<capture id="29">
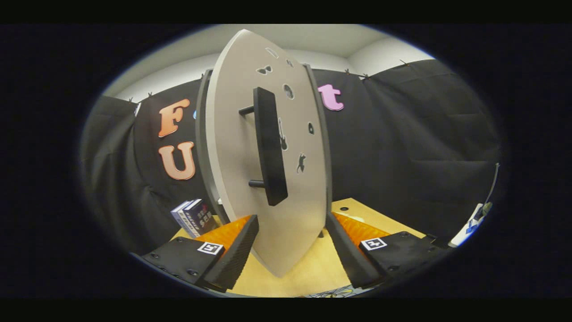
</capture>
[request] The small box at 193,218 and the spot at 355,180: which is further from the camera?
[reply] the spot at 355,180
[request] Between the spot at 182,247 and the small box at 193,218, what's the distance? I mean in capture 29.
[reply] 59.8 cm
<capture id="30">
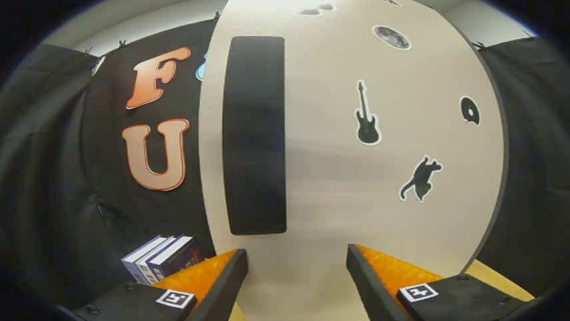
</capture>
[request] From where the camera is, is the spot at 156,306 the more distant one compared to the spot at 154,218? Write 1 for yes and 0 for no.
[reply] 0
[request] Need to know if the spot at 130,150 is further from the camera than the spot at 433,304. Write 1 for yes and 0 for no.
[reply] 1
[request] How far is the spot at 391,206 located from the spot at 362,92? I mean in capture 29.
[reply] 115.6 cm
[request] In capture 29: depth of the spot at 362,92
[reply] 99.0 cm
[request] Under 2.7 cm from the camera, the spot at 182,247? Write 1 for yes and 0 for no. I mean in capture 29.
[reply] 0
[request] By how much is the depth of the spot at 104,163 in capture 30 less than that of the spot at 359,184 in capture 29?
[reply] 43.6 cm
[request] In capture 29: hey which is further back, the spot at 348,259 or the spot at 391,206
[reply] the spot at 391,206
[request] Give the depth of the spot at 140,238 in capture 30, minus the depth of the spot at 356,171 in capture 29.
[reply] -40.3 cm
